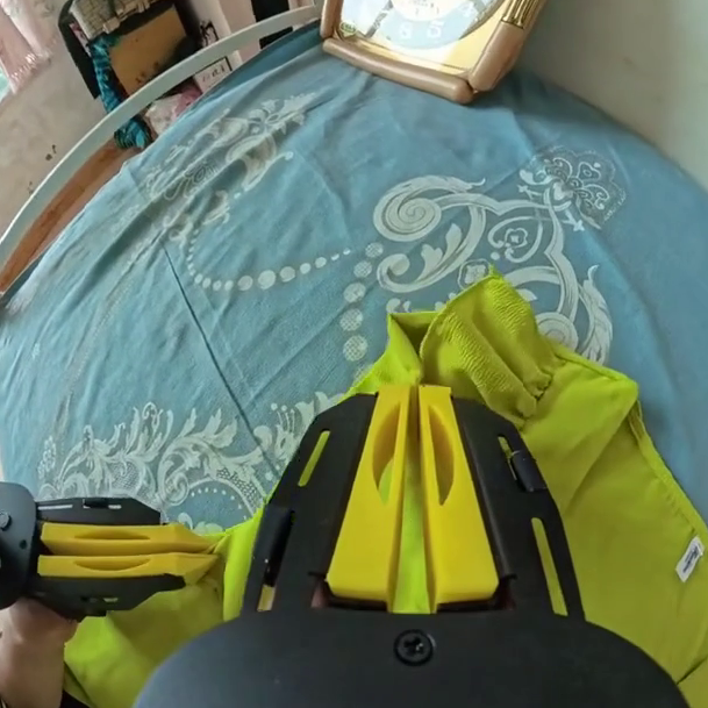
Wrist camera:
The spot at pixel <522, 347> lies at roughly 17.3 centimetres from the camera.
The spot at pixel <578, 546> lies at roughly 14.7 centimetres from the camera.
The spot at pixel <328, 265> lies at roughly 26.8 centimetres from the camera.
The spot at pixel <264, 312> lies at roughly 26.7 centimetres from the camera.
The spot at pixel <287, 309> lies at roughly 26.2 centimetres from the camera.
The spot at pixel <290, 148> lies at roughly 34.5 centimetres from the camera.
